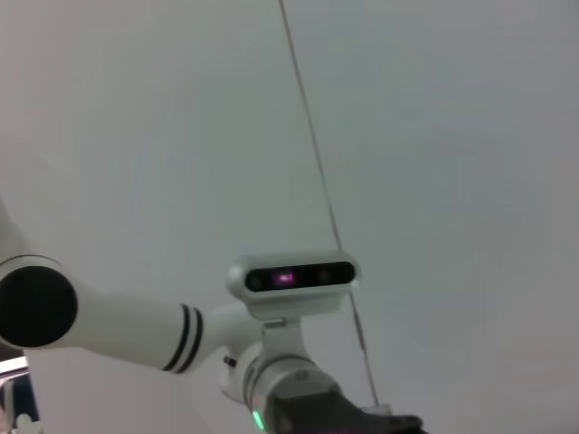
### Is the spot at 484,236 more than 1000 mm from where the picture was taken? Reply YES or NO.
NO.

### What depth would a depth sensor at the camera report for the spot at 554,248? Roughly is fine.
About 811 mm from the camera.

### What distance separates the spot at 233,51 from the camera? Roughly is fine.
Close to 786 mm.

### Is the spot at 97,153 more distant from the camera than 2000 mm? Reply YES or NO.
NO.

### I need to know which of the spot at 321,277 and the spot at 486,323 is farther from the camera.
The spot at 486,323 is further.

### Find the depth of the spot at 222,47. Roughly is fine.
I'd estimate 785 mm.

